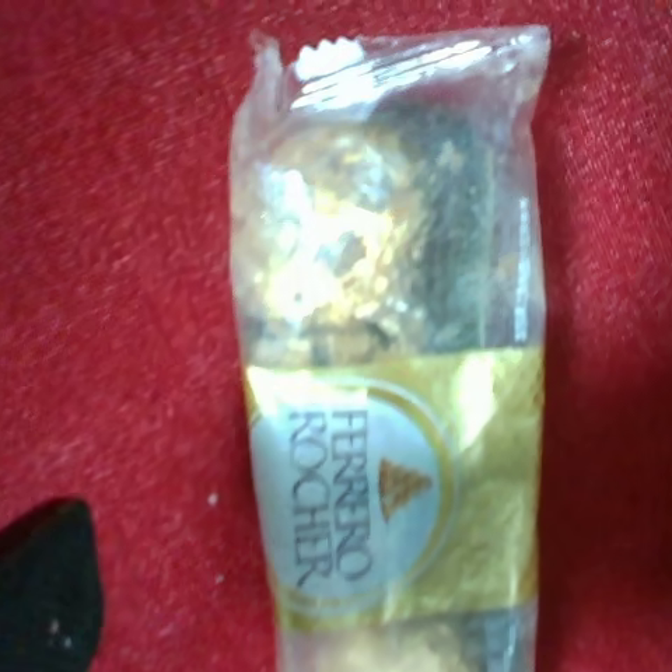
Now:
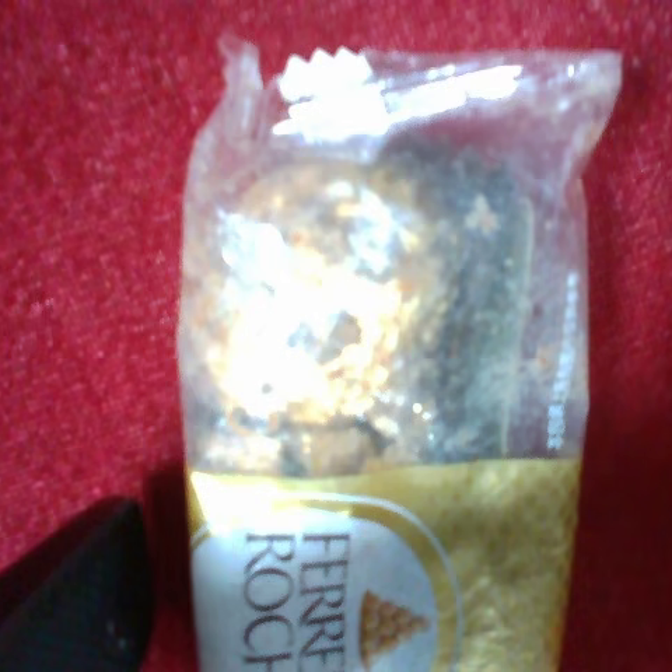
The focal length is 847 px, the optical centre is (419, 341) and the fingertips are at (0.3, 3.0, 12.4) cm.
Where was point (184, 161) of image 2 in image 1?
[225, 137]
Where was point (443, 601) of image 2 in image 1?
[442, 464]
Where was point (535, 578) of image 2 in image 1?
[513, 444]
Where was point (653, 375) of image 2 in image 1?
[608, 291]
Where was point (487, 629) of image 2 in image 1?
[477, 485]
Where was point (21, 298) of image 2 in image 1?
[104, 257]
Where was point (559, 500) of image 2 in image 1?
[527, 381]
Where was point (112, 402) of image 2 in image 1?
[179, 337]
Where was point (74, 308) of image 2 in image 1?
[146, 262]
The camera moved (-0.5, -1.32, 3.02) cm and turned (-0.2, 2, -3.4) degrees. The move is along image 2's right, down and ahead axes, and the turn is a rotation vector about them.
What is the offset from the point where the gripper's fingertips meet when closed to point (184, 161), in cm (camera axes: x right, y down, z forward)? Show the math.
In image 1: (225, 137)
Lens distortion: small
With the camera's turn undone = (225, 137) rotated by (0.2, -2, 3.4) degrees = (206, 120)
Parallax in y = 120 - 161 = -41 px
Pixels from centre = 120 - 341 = -221 px
Depth = (focal length * move down - pixels from centre * move ahead) / parallax = (847 * (-1.32) - (-221) * 3.02) / (-41) = (-1118.04 - (-667.42)) / (-41) = -450.62 / (-41) = 11.0 cm
Right of the camera = (x - centre x) * depth / focal length = (184 - 419) * 11.0 / 847 = -3.1 cm
Down from the camera = (y - centre y) * depth / focal length = (161 - 341) * 11.0 / 847 = -2.3 cm
From the fingertips = (right, down, depth) - fingertips = (-3.1, -2.3, 11.0) - (0.3, 3.0, 12.4) = (-3.4, -5.3, -1.4) cm
Would the fingertips close on that exact spot? no
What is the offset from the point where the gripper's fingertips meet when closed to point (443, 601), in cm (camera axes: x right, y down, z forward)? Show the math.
In image 1: (442, 464)
Lens distortion: small
With the camera's turn undone = (442, 464) rotated by (0.2, -2, 3.4) degrees = (405, 461)
Parallax in y = 461 - 601 = -140 px
Pixels from centre = 461 - 341 = 120 px
Depth = (focal length * move down - pixels from centre * move ahead) / parallax = (847 * (-1.32) - 120 * 3.02) / (-140) = (-1118.04 - 362.4) / (-140) = -1480.44 / (-140) = 10.6 cm
Right of the camera = (x - centre x) * depth / focal length = (443 - 419) * 10.6 / 847 = 0.3 cm
Down from the camera = (y - centre y) * depth / focal length = (601 - 341) * 10.6 / 847 = 3.3 cm
From the fingertips = (right, down, depth) - fingertips = (0.3, 3.3, 10.6) - (0.3, 3.0, 12.4) = (0.0, 0.3, -1.8) cm
Would the fingertips close on that exact spot? yes
